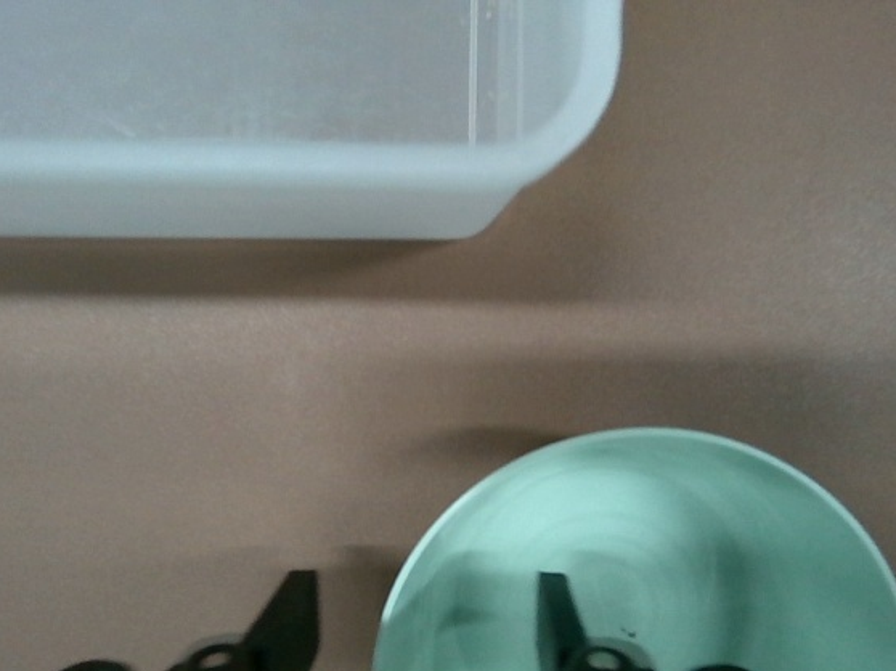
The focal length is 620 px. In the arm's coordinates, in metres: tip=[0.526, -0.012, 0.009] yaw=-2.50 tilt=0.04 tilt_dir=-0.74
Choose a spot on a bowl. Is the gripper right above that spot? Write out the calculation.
Bowl: pixel (716, 530)
Going straight down, the gripper lands at: (425, 627)
Offset right in the image ≈ 0.081 m
Offset up in the image ≈ 0.022 m
Image right, in the arm's axes = (cos(yaw), sin(yaw)) = (cos(-2.50), sin(-2.50)) = (-0.801, -0.598)
Image up, in the arm's axes = (-sin(yaw), cos(yaw)) = (0.598, -0.801)
Move = offset right × image right + offset up × image up = 0.081 × (-0.801, -0.598) + 0.022 × (0.598, -0.801) = (-0.052, -0.066) m
Target = tip + move = (0.526, -0.012) + (-0.052, -0.066) = (0.474, -0.078) m
Length of the move = √((-0.052)² + (-0.066)²) = 0.084 m
Lined up (within 0.02 m)? 0.084 ≥ 0.02, so no
